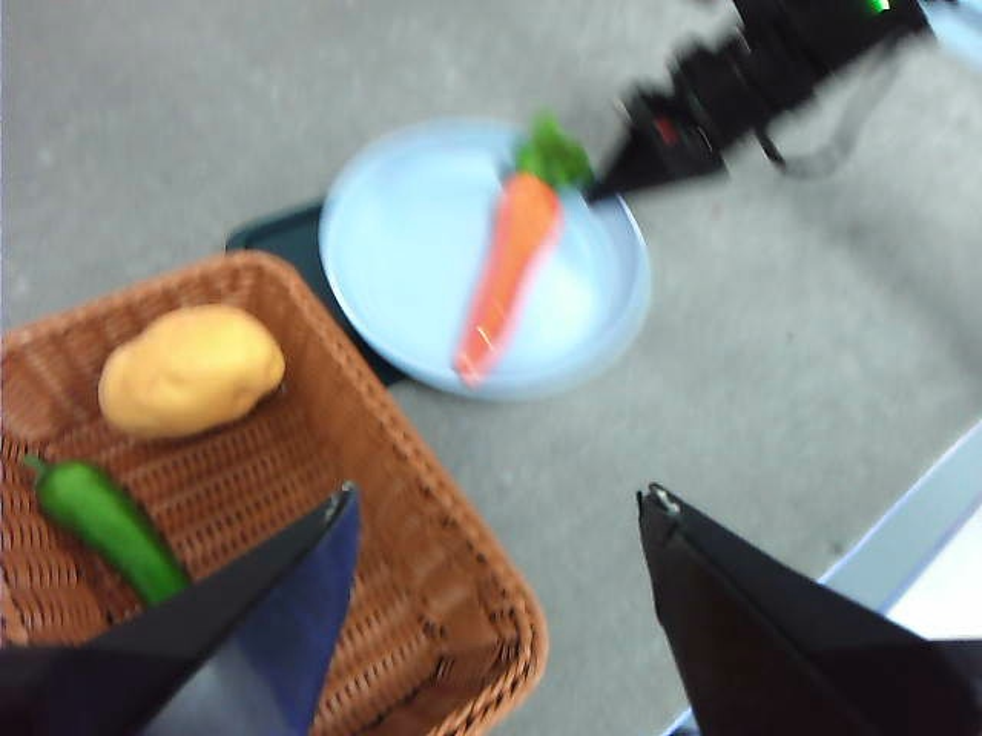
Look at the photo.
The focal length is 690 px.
### Lateral offset direction of the plate at (401, 230) relative to the TCP: left or right?
left

### How far forward, along the gripper's axis, is the carrot at (510, 276) from the tips of the jaws in millimeters? Just the number.
366

### Give the lateral move that would center the gripper on the carrot at (510, 276). Measure in millimeters.
right by 5

### What is the distance between the camera and the plate at (401, 230) in millimeters? Just the number.
521

